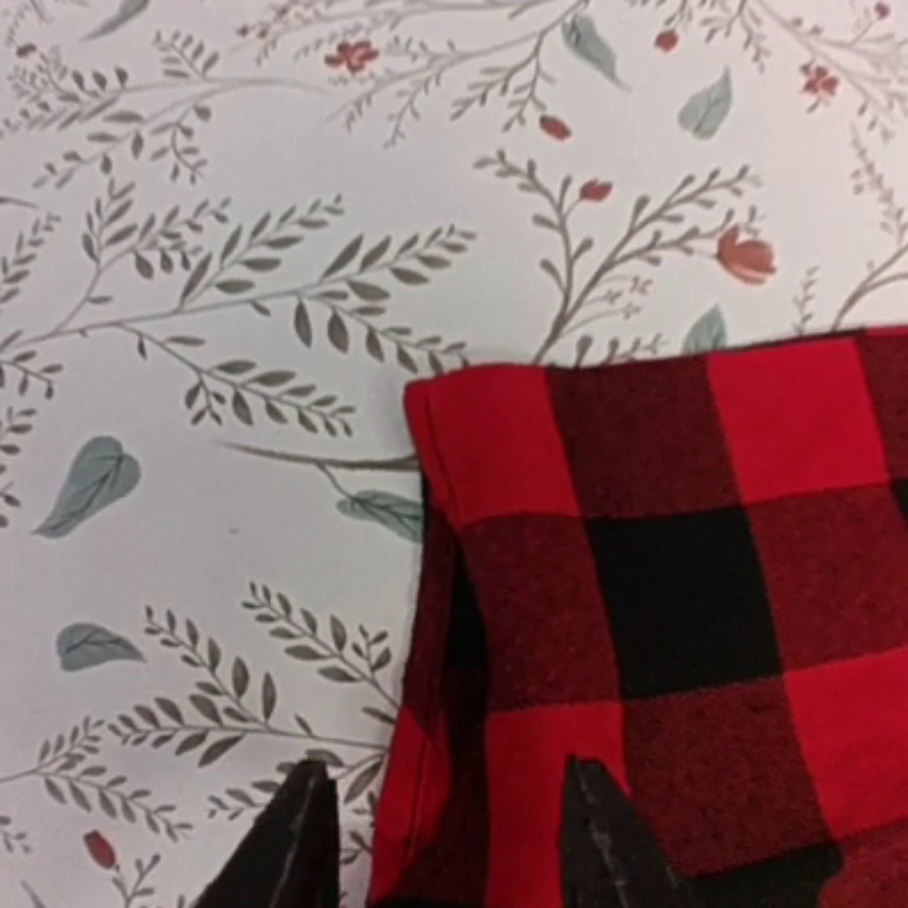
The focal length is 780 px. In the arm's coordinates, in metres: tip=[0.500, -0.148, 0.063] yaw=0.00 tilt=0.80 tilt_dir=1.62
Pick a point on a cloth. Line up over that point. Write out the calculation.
Cloth: at (849, 590)
Where the gripper would land: (466, 749)
Offset right in the image ≈ 0.085 m
Offset up in the image ≈ 0.029 m
Image right, in the arm's axes = (cos(yaw), sin(yaw)) = (cos(0.00), sin(0.00)) = (1.000, 0.000)
Image up, in the arm's axes = (-sin(yaw), cos(yaw)) = (0.000, 1.000)
Move = offset right × image right + offset up × image up = 0.085 × (1.000, 0.000) + 0.029 × (0.000, 1.000) = (0.085, 0.029) m
Target = tip + move = (0.500, -0.148) + (0.085, 0.029) = (0.585, -0.119) m
Distance to move = √(0.085² + 0.029²) = 0.090 m
Lined up before the move (within 0.02 m)? 0.090 ≥ 0.02, so no
